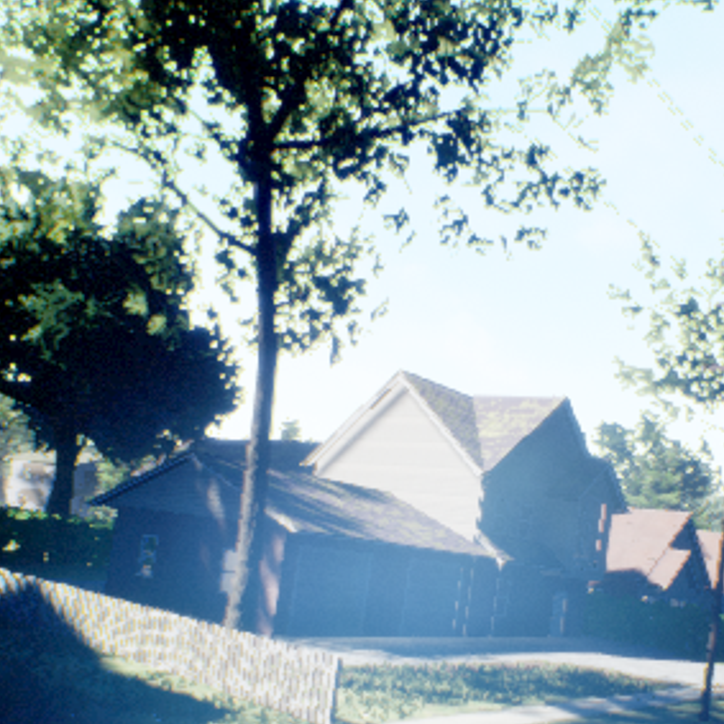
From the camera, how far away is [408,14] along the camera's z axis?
52.5 ft

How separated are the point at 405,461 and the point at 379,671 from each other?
16589mm

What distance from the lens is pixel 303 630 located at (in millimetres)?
26264

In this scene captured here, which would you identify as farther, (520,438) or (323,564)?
(520,438)

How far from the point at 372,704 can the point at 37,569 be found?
2865 centimetres

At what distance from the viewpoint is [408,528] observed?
101 feet

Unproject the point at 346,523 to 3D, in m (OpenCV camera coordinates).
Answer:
(-0.43, 5.70, 27.80)

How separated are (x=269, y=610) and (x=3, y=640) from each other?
868 centimetres

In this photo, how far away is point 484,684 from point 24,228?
50.1 m

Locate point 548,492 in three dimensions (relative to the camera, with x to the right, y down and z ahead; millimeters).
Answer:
(8757, 6200, 36771)

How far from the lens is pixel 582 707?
18.2 metres

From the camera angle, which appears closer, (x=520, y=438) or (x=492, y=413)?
(x=520, y=438)

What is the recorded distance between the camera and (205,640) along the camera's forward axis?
16.5m

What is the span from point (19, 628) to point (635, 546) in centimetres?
3581

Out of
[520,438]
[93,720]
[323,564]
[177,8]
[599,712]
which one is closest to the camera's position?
[93,720]

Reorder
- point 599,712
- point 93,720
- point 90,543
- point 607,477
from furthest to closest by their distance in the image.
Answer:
point 90,543 > point 607,477 > point 599,712 > point 93,720

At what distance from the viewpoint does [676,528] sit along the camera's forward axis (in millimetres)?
46511

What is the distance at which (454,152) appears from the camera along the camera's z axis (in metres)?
19.5

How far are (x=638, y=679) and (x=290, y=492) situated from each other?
13754mm

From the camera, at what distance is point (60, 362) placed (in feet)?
187

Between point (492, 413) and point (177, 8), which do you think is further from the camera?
point (492, 413)

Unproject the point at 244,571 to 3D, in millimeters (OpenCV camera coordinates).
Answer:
(-2599, 4859, 18358)

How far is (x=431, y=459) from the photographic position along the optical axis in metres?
35.7
